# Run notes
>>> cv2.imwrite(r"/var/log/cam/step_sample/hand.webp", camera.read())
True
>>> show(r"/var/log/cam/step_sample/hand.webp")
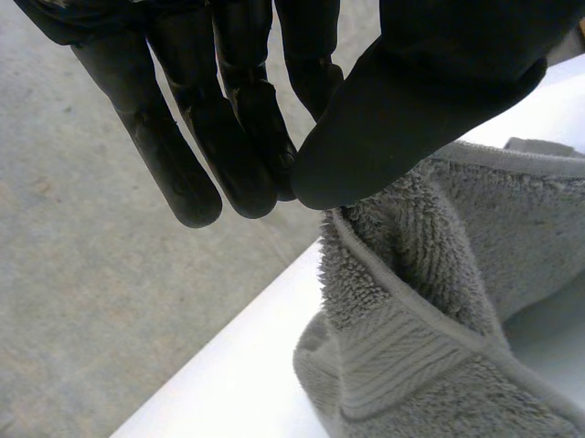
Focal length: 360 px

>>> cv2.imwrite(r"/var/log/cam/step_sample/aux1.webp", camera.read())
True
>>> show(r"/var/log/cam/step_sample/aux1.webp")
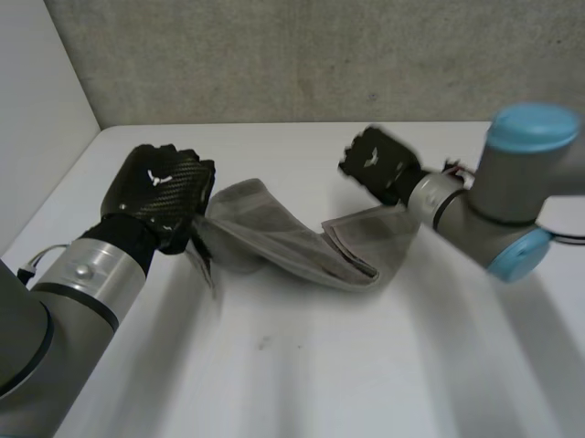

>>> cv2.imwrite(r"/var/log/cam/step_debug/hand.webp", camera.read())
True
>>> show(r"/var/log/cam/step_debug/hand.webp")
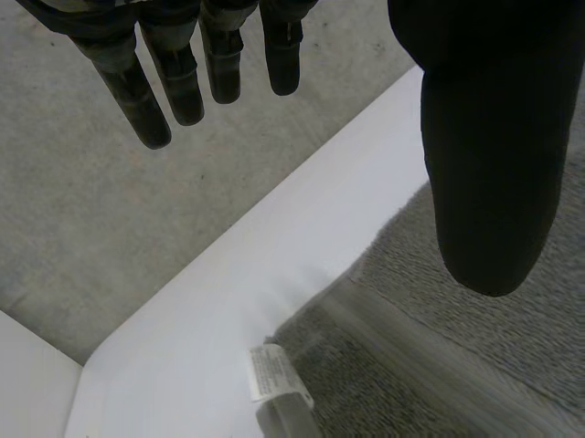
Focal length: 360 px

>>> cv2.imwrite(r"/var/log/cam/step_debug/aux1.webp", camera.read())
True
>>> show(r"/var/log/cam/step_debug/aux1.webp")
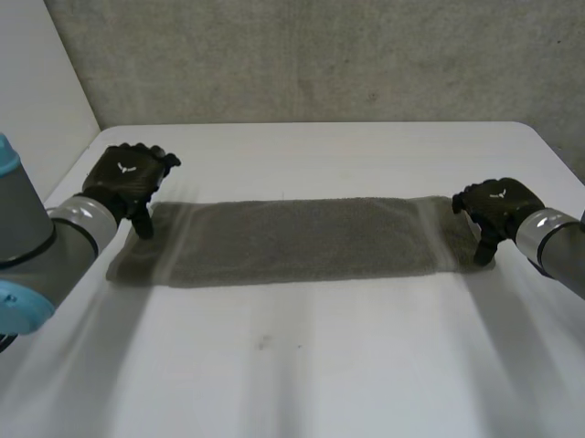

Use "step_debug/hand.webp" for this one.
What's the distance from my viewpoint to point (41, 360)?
514 mm.

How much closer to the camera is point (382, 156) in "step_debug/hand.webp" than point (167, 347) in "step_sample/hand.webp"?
193 mm.

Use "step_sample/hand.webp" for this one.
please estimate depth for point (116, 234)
649 mm.

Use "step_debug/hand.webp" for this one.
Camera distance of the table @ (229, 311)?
425 mm.

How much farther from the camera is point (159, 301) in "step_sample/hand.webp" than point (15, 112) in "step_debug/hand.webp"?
179 mm.

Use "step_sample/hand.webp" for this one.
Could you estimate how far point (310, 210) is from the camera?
794 mm.

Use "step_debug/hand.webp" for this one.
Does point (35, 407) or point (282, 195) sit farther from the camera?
Point (282, 195).

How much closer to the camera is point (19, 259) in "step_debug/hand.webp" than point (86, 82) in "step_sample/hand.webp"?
93 mm.

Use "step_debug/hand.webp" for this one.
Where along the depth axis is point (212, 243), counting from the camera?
641 mm.

